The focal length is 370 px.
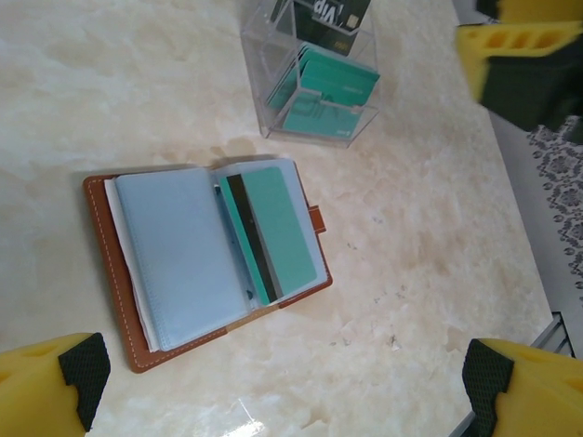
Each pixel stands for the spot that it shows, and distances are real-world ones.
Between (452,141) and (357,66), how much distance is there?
0.30m

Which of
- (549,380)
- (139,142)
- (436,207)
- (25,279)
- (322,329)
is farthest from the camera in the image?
(436,207)

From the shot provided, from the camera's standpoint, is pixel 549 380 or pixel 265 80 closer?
pixel 549 380

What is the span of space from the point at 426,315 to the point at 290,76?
26.6 cm

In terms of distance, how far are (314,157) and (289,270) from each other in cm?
11.5

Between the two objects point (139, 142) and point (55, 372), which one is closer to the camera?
point (55, 372)

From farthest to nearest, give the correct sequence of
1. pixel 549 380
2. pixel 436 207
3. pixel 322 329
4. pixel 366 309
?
pixel 436 207
pixel 366 309
pixel 322 329
pixel 549 380

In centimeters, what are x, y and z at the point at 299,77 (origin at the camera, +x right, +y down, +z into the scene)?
(0.6, -9.9, 25.7)

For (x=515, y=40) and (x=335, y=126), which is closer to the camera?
(x=515, y=40)

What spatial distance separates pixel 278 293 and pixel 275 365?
0.05 meters

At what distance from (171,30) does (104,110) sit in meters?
0.09

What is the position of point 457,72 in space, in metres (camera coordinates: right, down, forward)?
(0.279, -0.246, 0.620)

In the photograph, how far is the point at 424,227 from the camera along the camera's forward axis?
415 mm

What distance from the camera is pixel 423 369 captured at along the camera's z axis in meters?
0.35

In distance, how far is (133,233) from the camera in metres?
0.19

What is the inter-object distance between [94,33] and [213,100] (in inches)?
3.23

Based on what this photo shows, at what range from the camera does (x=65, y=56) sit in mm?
200

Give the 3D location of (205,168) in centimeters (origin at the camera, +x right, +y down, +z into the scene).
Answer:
(-5.4, -3.1, 22.9)

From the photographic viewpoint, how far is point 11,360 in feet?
0.24

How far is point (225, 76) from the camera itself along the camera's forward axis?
0.28 metres

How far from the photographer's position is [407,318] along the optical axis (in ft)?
1.15

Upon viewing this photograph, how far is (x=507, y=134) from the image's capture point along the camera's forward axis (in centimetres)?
68.5

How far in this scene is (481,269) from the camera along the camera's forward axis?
0.49 m
